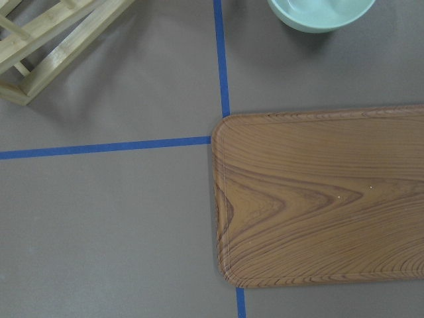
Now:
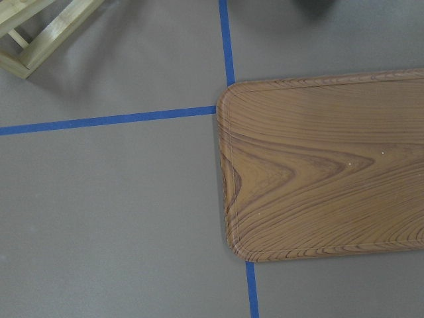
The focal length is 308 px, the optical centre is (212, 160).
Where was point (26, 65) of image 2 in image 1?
[26, 93]
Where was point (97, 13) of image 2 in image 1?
[96, 42]
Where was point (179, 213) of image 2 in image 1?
[173, 240]
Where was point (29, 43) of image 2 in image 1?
[30, 71]
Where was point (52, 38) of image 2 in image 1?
[52, 67]
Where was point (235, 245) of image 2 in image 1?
[226, 272]
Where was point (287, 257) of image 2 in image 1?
[276, 284]
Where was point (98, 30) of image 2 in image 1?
[97, 59]
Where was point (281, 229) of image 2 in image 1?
[271, 258]
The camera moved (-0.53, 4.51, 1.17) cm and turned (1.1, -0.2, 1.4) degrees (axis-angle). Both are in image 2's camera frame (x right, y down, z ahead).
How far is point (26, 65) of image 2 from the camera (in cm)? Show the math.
Match in image 1: (26, 93)
Lens distortion: small
Corrected for the turn = (26, 93) rotated by (-1.1, 0.2, -1.4) degrees = (27, 104)
Parallax in y = 104 - 65 = 39 px
Pixels from centre = 104 - 160 = -56 px
Depth = (focal length * move down - pixels from centre * move ahead) / parallax = (308 * 4.51 - (-56) * 1.17) / 39 = (1389.08 - (-65.52)) / 39 = 1454.6 / 39 = 37.3 cm
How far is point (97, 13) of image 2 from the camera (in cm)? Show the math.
Match in image 1: (96, 42)
Lens distortion: small
Corrected for the turn = (96, 42) rotated by (-1.1, 0.2, -1.4) degrees = (95, 52)
Parallax in y = 52 - 13 = 39 px
Pixels from centre = 52 - 160 = -108 px
Depth = (focal length * move down - pixels from centre * move ahead) / parallax = (308 * 4.51 - (-108) * 1.17) / 39 = (1389.08 - (-126.36)) / 39 = 1515.44 / 39 = 38.9 cm
